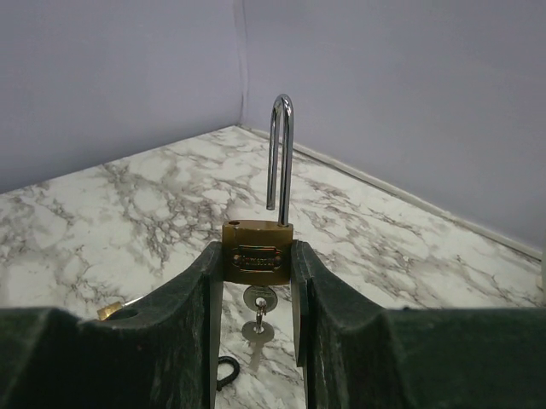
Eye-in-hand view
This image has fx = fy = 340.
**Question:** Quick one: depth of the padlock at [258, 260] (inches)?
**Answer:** 5.5 inches

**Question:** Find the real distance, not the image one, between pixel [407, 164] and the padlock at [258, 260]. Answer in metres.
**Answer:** 0.576 metres

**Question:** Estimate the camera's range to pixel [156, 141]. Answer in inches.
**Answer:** 32.1 inches

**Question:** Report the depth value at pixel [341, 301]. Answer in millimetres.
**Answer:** 82 millimetres

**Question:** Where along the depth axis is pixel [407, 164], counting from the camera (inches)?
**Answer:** 25.3 inches

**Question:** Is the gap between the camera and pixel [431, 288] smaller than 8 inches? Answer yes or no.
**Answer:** No

